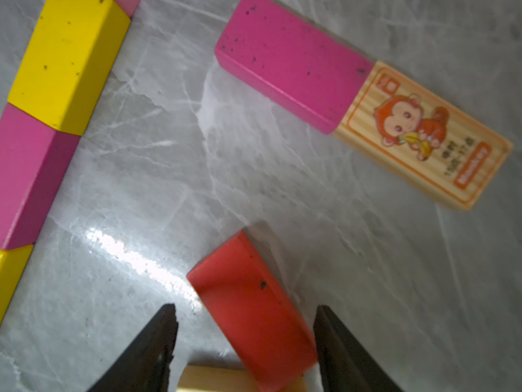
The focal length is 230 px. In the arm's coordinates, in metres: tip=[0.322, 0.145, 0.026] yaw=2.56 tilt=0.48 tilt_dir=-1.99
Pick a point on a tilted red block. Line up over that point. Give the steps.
Tilted red block: at (249, 294)
Where the gripper would land: (247, 318)
Gap right in the image ≈ 0.001 m
Gap up in the image ≈ 0.009 m
Image right, in the arm's axes = (cos(yaw), sin(yaw)) = (cos(2.56), sin(2.56)) = (-0.836, 0.549)
Image up, in the arm's axes = (-sin(yaw), cos(yaw)) = (-0.549, -0.836)
Move = gap right × image right + gap up × image up = 0.001 × (-0.836, 0.549) + 0.009 × (-0.549, -0.836) = (-0.006, -0.007) m
New position = tip + move = (0.322, 0.145) + (-0.006, -0.007) = (0.316, 0.138) m
Distance to move = √((-0.006)² + (-0.007)²) = 0.009 m
Lined up before the move (within 0.02 m)? 0.009 < 0.02, so yes
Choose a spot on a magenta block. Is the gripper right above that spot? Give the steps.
Magenta block: at (289, 60)
Where the gripper would land: (247, 318)
Gap right in the image ≈ 0.017 m
Gap up in the image ≈ 0.100 m
Image right, in the arm's axes = (cos(yaw), sin(yaw)) = (cos(2.56), sin(2.56)) = (-0.836, 0.549)
Image up, in the arm's axes = (-sin(yaw), cos(yaw)) = (-0.549, -0.836)
Move = gap right × image right + gap up × image up = 0.017 × (-0.836, 0.549) + 0.100 × (-0.549, -0.836) = (-0.069, -0.074) m
New position = tip + move = (0.322, 0.145) + (-0.069, -0.074) = (0.253, 0.071) m
Distance to move = √((-0.069)² + (-0.074)²) = 0.101 m
Lined up (within 0.02 m)? 0.101 ≥ 0.02, so no
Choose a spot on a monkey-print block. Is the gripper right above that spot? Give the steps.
Monkey-print block: at (422, 133)
Where the gripper would land: (247, 318)
Gap right in the image ≈ 0.070 m
Gap up in the image ≈ 0.071 m
Image right, in the arm's axes = (cos(yaw), sin(yaw)) = (cos(2.56), sin(2.56)) = (-0.836, 0.549)
Image up, in the arm's axes = (-sin(yaw), cos(yaw)) = (-0.549, -0.836)
Move = gap right × image right + gap up × image up = 0.070 × (-0.836, 0.549) + 0.071 × (-0.549, -0.836) = (-0.097, -0.021) m
New position = tip + move = (0.322, 0.145) + (-0.097, -0.021) = (0.225, 0.124) m
Distance to move = √((-0.097)² + (-0.021)²) = 0.099 m
Lined up (within 0.02 m)? 0.099 ≥ 0.02, so no
